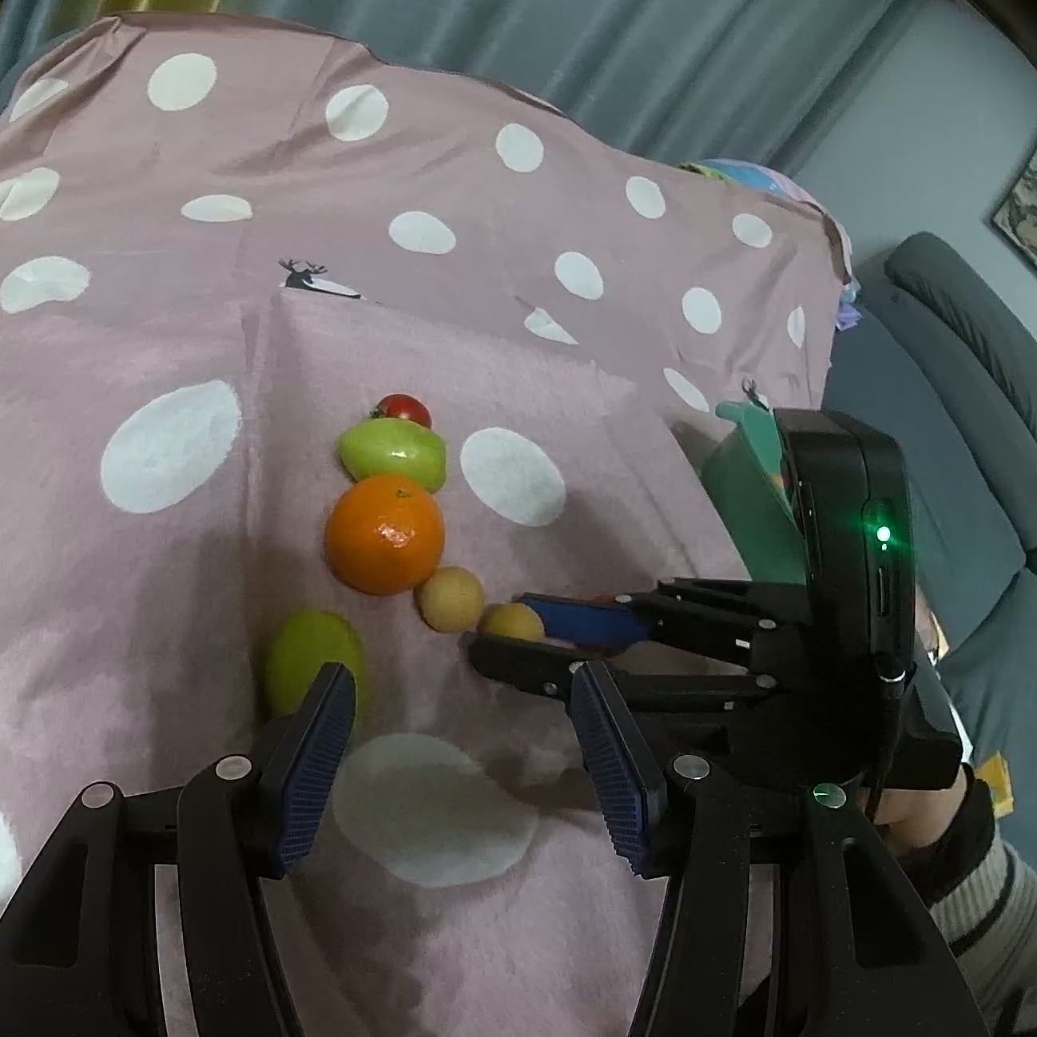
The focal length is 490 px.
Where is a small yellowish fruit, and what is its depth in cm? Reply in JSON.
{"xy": [448, 598], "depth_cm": 18.9}
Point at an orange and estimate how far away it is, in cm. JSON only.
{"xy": [386, 530], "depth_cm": 17.4}
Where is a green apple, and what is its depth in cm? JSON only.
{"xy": [382, 443], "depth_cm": 20.9}
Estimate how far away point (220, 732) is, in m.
0.118
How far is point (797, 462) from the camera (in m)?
0.093
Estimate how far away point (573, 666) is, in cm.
15.9
